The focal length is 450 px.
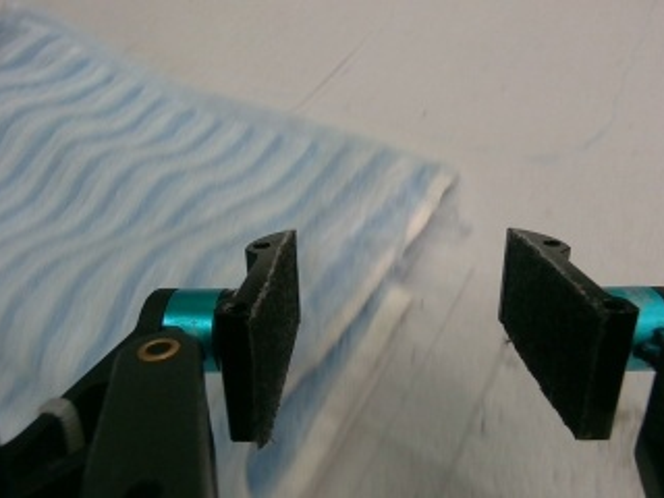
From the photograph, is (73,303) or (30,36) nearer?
(73,303)

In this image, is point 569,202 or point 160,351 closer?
point 160,351

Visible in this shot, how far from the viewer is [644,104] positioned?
18.5cm

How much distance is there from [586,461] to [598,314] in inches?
2.77

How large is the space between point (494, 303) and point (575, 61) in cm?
14.2

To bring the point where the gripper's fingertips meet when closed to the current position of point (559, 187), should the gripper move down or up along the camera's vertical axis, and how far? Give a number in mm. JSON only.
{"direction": "up", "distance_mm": 30}

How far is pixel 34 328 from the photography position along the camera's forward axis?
0.560ft

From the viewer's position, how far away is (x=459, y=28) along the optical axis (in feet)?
0.79

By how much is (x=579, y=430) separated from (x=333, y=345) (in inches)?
3.29

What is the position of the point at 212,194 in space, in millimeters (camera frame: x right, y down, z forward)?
(-51, -24, 197)

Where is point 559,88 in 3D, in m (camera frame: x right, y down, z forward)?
(0.104, -0.074, 0.200)

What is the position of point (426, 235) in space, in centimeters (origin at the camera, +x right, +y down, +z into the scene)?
(3.5, -0.5, 16.5)

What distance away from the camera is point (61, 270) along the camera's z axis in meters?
0.18

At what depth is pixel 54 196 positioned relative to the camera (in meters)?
0.21

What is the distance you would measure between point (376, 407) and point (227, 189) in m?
0.11

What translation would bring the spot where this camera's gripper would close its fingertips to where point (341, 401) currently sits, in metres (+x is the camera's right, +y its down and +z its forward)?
(-0.012, 0.039, 0.023)

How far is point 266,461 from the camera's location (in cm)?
12.9

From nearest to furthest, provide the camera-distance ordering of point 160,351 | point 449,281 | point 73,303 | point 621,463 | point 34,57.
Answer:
point 160,351 → point 621,463 → point 449,281 → point 73,303 → point 34,57

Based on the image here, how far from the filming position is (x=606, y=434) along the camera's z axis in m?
0.07

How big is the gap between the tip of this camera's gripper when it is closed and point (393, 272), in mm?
47

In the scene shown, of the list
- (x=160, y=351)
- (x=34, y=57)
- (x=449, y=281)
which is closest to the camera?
(x=160, y=351)

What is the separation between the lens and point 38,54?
302 millimetres

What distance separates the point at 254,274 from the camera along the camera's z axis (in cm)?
8.4

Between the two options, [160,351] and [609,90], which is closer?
[160,351]

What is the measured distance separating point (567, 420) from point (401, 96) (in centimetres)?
17.3

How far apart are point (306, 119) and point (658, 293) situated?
0.17 m

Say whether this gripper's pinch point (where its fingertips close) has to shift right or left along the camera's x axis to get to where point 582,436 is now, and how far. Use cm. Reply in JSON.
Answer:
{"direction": "right", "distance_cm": 2.7}
